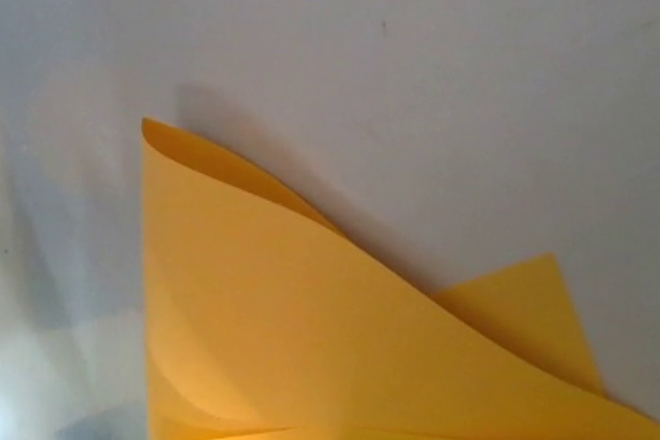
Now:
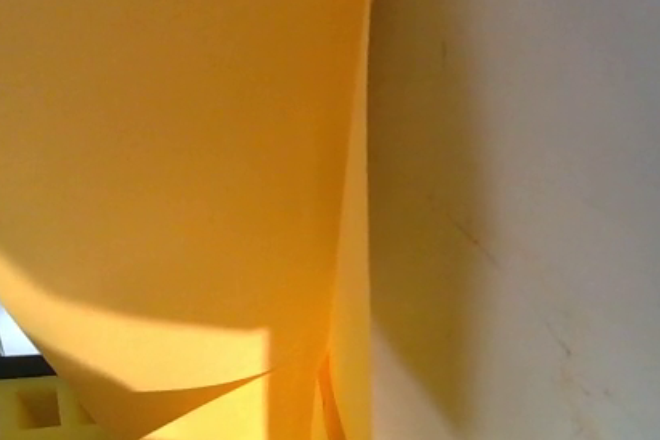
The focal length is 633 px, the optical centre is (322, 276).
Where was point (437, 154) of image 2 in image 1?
[122, 263]
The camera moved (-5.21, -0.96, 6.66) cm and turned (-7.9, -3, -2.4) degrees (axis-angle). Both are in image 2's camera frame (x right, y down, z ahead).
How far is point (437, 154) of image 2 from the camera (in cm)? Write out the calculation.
Match in image 1: (122, 263)
Lens distortion: small
Without the rotation = (122, 263) rotated by (7.9, 3, 2.4) degrees = (158, 168)
Shift in x = 158 − 437 = -279 px
Pixels from centre = 158 − 322 = -164 px
Depth = (focal length × move right − pixels from centre × move ahead) / shift = (633 × (-5.21) − (-164) × 6.66) / (-279) = (-3297.93 − (-1092.24)) / (-279) = -2205.69 / (-279) = 7.9 cm
